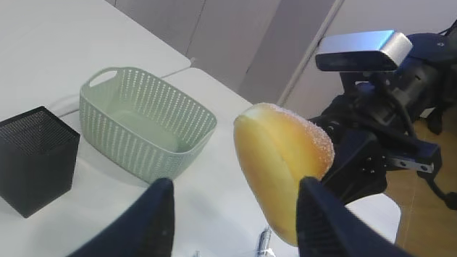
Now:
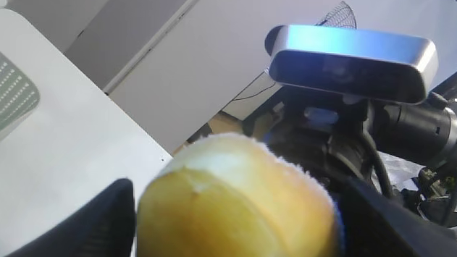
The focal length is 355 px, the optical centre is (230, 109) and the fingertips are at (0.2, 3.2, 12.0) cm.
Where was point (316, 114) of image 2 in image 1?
[362, 84]
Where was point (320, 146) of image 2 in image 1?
[348, 104]
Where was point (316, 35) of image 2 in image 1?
[337, 43]
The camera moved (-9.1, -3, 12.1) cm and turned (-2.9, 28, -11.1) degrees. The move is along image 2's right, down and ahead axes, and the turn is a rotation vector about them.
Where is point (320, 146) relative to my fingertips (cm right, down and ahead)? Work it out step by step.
In image 1: (348, 104)
Lens distortion: small
With the camera's turn undone = (348, 104) rotated by (2.9, -28, 11.1) degrees = (171, 92)
Shift in x = 171 − 320 = -149 px
Pixels from centre = 171 − 230 = -59 px
Depth = (focal length × move right − pixels from centre × move ahead) / shift = (355 × (-9.1) − (-59) × 12.1) / (-149) = (-3230.5 − (-713.9)) / (-149) = -2516.6 / (-149) = 16.9 cm
Right of the camera = (x − centre x) × depth / focal length = (320 − 230) × 16.9 / 355 = 4.3 cm
Down from the camera = (y − centre y) × depth / focal length = (146 − 109) × 16.9 / 355 = 1.8 cm
Offset = (right, down, depth) − fingertips = (4.3, 1.8, 16.9) − (0.2, 3.2, 12.0) = (4.1, -1.4, 4.9) cm
Between the fingers? no
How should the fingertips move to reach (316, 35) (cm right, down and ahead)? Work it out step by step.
In image 1: (337, 43)
Lens distortion: small
With the camera's turn undone = (337, 43) rotated by (2.9, -28, 11.1) degrees = (173, 31)
Shift in x = 173 − 316 = -143 px
Pixels from centre = 173 − 230 = -57 px
Depth = (focal length × move right − pixels from centre × move ahead) / shift = (355 × (-9.1) − (-57) × 12.1) / (-143) = (-3230.5 − (-689.7)) / (-143) = -2540.8 / (-143) = 17.8 cm
Right of the camera = (x − centre x) × depth / focal length = (316 − 230) × 17.8 / 355 = 4.3 cm
Down from the camera = (y − centre y) × depth / focal length = (35 − 109) × 17.8 / 355 = -3.7 cm
Offset = (right, down, depth) − fingertips = (4.3, -3.7, 17.8) − (0.2, 3.2, 12.0) = (4.1, -6.9, 5.8) cm
Between the fingers? no
